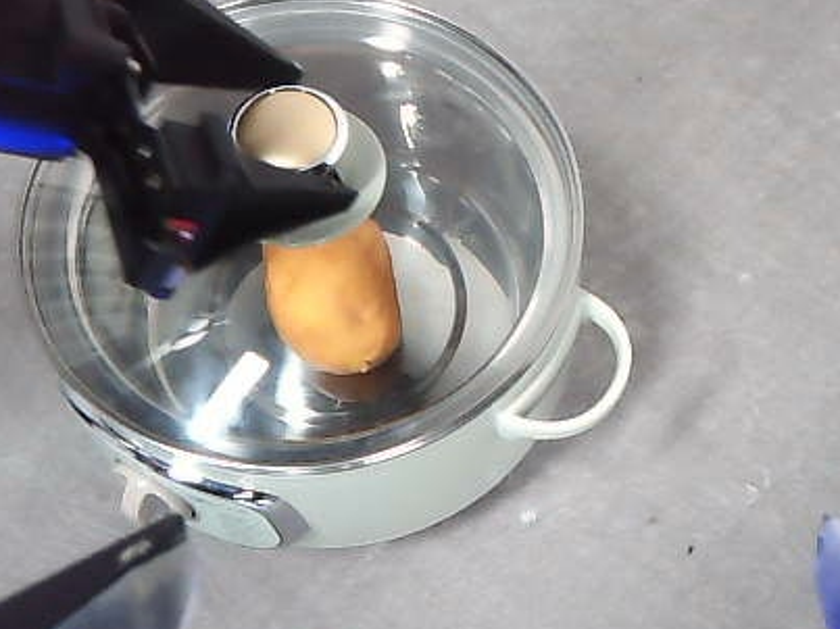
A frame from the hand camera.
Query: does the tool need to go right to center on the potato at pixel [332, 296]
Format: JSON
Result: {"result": false}
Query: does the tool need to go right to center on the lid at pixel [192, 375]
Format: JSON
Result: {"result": false}
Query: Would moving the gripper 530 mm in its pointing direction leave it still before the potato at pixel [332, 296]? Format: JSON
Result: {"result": false}
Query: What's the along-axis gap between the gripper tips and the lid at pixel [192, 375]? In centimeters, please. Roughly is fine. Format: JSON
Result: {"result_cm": 31}
